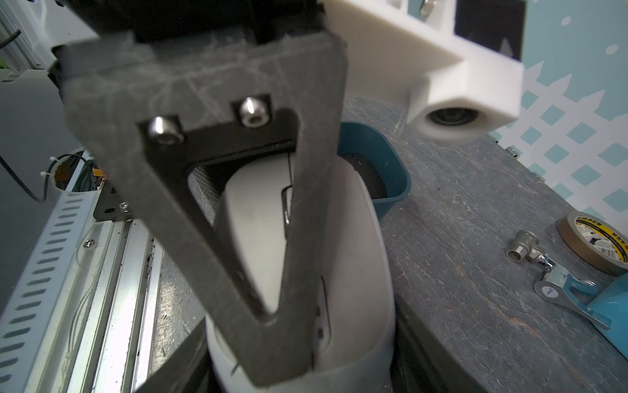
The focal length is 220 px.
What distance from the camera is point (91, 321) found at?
0.214 meters

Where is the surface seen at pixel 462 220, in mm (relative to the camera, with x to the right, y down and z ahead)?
(258, 48, 370)

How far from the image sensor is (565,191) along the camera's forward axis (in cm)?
47.7

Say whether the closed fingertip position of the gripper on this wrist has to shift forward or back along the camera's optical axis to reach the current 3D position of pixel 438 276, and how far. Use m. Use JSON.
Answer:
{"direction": "forward", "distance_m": 0.204}

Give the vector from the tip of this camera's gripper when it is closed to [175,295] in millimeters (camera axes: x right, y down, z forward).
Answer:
(-146, 56, 143)

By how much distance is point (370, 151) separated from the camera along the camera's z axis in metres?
0.405

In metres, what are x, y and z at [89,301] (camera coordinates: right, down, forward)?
(-0.223, 0.105, 0.223)

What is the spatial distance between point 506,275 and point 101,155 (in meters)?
0.442

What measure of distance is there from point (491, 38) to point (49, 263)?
39.5 cm

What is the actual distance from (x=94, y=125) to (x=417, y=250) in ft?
1.163

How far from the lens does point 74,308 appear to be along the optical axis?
0.714 feet

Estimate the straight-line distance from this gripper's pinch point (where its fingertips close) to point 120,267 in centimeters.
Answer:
26.6

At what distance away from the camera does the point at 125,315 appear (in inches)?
8.73

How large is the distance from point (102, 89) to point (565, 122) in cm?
73.0

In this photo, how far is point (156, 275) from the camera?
0.816 ft

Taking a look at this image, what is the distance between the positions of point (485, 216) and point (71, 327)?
0.570 meters

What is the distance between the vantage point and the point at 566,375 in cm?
24.5

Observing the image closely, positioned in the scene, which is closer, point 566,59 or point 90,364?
point 90,364

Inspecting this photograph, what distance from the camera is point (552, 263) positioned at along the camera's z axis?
12.37 inches

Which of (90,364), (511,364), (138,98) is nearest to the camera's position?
(138,98)

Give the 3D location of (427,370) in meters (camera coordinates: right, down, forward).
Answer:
(0.035, 0.050, 0.066)

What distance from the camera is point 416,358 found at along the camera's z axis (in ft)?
0.236

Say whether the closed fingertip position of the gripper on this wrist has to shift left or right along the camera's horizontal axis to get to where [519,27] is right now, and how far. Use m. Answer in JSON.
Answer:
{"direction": "right", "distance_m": 0.062}

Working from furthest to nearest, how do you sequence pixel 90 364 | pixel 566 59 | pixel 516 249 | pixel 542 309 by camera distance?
pixel 566 59, pixel 516 249, pixel 542 309, pixel 90 364

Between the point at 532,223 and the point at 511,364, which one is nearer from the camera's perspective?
the point at 511,364

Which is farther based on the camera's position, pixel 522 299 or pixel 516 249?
pixel 516 249

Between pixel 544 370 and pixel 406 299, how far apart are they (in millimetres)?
157
